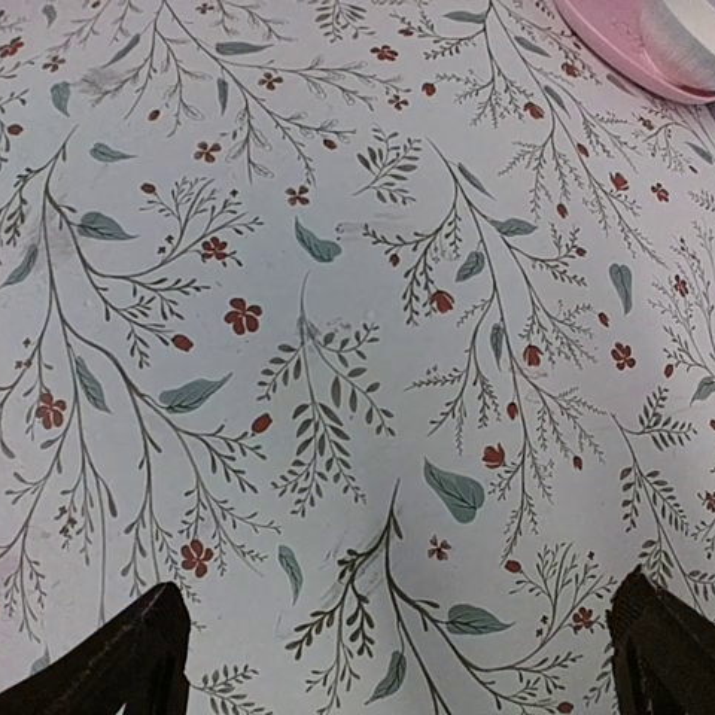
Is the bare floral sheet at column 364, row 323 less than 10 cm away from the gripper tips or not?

No

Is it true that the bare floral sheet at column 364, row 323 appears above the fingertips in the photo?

Yes

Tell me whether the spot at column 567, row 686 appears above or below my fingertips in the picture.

Below

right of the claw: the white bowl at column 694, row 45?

Yes

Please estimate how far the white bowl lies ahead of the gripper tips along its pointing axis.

About 30.9 cm

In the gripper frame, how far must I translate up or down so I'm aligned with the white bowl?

Up: 17.9 cm

